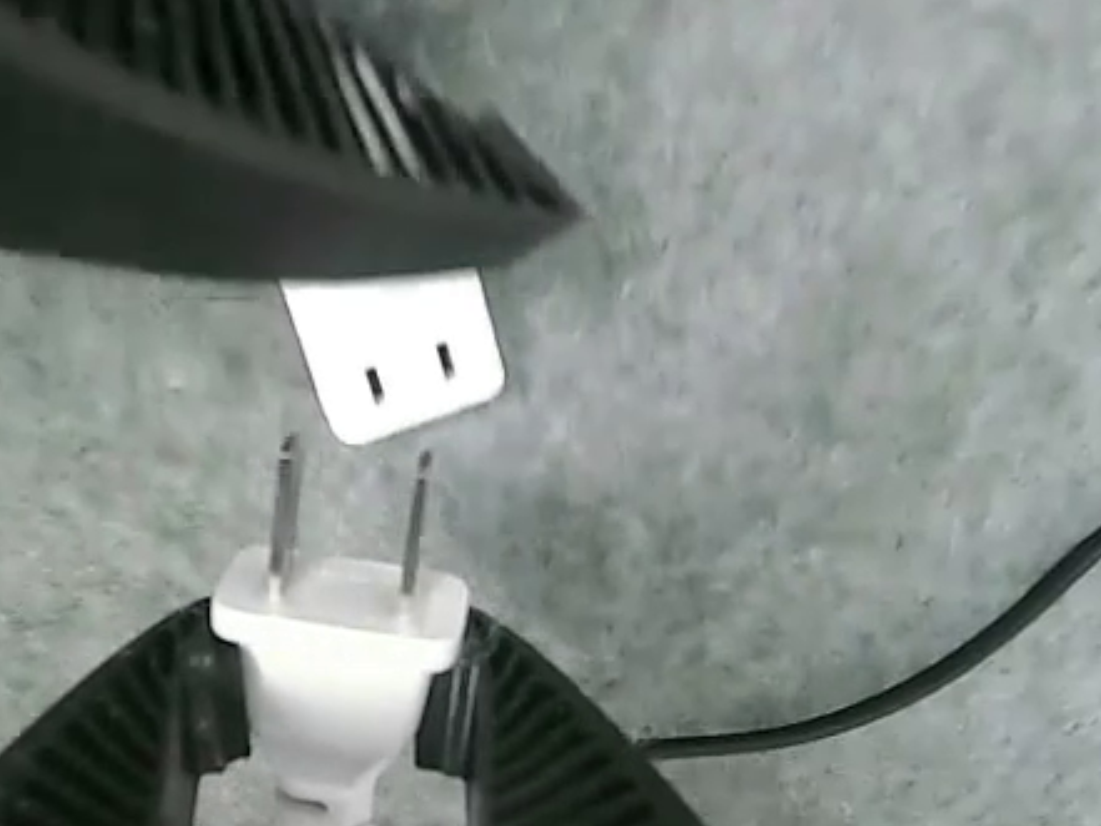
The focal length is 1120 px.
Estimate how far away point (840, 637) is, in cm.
23.1
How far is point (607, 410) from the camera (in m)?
0.21
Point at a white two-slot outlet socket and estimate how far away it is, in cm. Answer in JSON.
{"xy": [398, 350], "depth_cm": 17.8}
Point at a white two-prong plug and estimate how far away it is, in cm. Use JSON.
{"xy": [343, 637], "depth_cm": 11.2}
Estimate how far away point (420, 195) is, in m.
0.09
